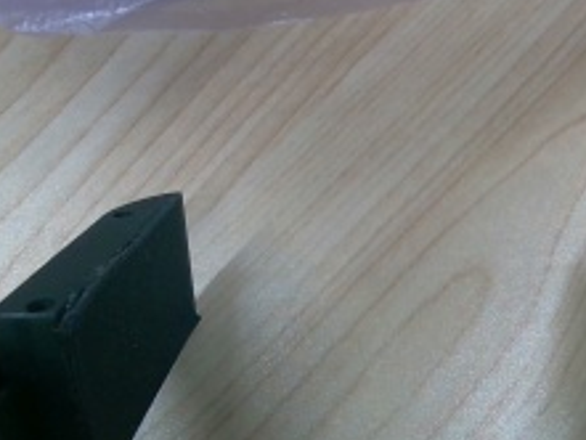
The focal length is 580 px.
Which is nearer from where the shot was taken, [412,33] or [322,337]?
[322,337]

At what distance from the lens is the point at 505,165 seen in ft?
0.367

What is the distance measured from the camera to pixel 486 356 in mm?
96

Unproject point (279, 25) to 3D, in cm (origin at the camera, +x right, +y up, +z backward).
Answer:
(-0.3, 4.5, -13.5)

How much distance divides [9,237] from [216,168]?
0.134ft

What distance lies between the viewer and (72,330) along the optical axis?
64 millimetres

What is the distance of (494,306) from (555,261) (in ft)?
0.050

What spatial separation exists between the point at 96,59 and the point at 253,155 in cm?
4.5

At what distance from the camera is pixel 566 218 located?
0.105 meters

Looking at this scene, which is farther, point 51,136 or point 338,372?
point 51,136

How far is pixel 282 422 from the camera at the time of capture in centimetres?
9.5

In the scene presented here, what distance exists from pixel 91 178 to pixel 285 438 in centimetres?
6.4

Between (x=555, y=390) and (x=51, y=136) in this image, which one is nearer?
(x=555, y=390)

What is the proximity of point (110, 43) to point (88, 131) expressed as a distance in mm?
23

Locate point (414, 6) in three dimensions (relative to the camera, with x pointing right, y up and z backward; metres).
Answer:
(0.029, 0.050, -0.133)

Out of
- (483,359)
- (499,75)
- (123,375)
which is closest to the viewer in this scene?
(123,375)

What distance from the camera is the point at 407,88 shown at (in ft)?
0.403

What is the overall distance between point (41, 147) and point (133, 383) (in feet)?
0.224

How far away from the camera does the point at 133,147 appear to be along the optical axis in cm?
12.3

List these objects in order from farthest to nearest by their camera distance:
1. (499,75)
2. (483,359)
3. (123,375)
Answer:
(499,75) > (483,359) > (123,375)

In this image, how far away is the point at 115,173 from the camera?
0.396 feet

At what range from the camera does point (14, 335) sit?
64 mm

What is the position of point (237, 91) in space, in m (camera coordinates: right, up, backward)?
(-0.012, 0.028, -0.127)
